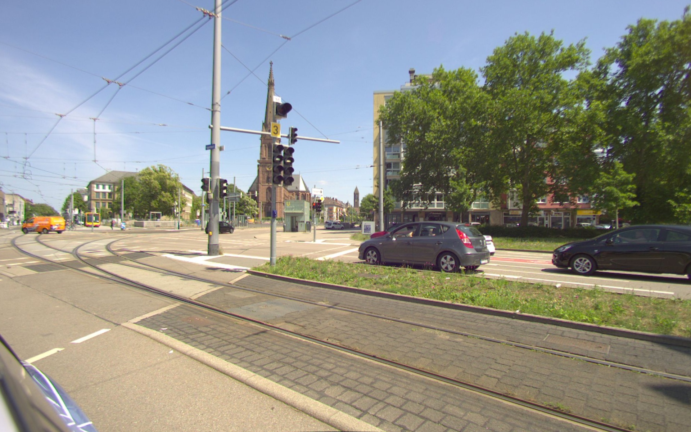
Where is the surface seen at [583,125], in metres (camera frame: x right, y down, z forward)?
(18.91, -6.71, 27.86)

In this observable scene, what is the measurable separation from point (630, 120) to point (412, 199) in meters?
31.5

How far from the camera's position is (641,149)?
32.3m

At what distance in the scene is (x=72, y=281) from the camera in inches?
348

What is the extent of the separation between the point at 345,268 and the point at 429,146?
3471 cm

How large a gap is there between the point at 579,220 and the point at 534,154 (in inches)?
1334

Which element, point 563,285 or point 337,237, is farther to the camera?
point 337,237

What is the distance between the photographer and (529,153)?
1337 inches

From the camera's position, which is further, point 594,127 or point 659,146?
point 659,146

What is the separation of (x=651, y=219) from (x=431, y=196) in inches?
900

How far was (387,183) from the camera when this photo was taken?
48112 mm

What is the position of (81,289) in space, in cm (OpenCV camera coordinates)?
(-551, 155, 764)

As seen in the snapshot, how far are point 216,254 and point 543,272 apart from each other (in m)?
12.0

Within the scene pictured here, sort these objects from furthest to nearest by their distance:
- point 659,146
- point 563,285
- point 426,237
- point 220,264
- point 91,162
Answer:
point 659,146
point 91,162
point 220,264
point 426,237
point 563,285

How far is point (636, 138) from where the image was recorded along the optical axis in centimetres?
2973

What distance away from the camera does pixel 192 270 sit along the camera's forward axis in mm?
11026

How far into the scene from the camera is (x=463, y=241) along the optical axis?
31.5 ft

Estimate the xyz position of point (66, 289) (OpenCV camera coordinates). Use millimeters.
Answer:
(-5916, 1563, 7756)

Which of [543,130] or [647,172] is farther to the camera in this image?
[543,130]

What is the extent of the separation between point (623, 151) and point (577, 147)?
4406 mm

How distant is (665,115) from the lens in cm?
2760

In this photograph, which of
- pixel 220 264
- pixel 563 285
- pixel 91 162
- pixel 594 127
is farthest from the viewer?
pixel 594 127

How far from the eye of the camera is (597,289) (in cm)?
681
